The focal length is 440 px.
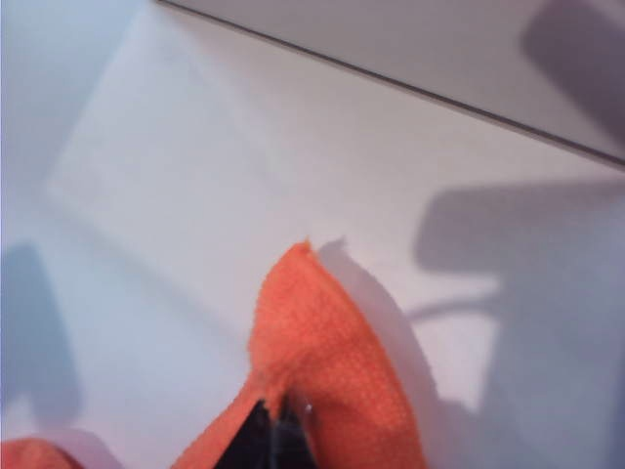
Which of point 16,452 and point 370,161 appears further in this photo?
point 16,452

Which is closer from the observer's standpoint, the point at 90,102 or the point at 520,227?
the point at 520,227

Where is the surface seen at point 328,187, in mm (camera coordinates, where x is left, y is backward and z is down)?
(-3, -145, -15)

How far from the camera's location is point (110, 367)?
0.542ft

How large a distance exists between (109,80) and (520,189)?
0.549ft

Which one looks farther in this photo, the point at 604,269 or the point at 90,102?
the point at 90,102

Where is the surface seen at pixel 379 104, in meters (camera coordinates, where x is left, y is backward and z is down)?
(-0.020, -0.143, -0.041)

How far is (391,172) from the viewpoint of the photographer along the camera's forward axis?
138 mm

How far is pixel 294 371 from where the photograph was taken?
0.102 meters

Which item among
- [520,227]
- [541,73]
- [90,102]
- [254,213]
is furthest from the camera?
[90,102]

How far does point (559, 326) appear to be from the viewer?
0.377ft

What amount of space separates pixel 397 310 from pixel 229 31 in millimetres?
121

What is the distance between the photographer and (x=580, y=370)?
112 millimetres

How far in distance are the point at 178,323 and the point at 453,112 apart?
0.116 metres

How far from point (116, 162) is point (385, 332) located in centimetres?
12.7

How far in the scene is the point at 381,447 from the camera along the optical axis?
0.328 feet

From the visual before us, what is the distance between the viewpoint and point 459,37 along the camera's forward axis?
0.104 meters

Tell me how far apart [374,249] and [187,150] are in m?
0.082

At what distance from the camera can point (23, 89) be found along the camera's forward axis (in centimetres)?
21.0

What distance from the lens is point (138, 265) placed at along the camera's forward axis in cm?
16.9

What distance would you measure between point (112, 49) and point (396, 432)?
0.612ft

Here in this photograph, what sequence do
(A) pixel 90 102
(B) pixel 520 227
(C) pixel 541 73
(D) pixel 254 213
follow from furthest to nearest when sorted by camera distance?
(A) pixel 90 102 → (D) pixel 254 213 → (B) pixel 520 227 → (C) pixel 541 73

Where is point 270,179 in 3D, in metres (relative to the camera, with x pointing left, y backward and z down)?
(0.017, -0.153, -0.019)
